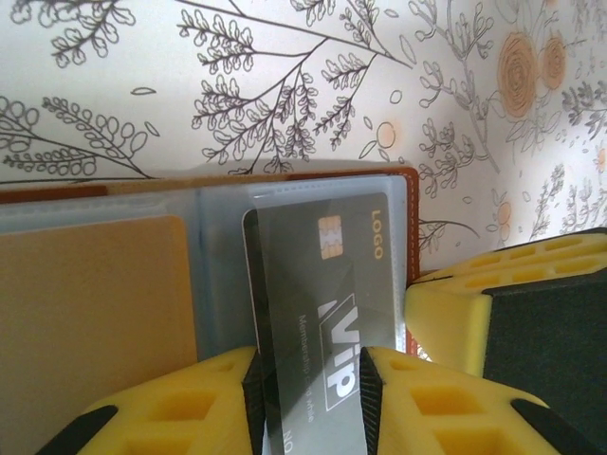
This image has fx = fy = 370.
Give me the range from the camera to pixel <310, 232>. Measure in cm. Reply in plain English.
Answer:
The estimated depth of pixel <310, 232> from the camera is 9.6 cm.
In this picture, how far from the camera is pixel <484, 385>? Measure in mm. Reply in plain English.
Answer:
Pixel <484, 385> is at a depth of 68 mm.
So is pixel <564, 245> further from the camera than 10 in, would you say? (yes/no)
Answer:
No
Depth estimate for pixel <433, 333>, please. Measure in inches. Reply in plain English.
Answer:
Pixel <433, 333> has a depth from the camera of 4.5 in.
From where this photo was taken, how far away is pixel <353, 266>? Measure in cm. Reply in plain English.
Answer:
From where the picture was taken, pixel <353, 266> is about 10.7 cm away.
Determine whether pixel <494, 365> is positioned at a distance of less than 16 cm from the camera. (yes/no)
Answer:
Yes
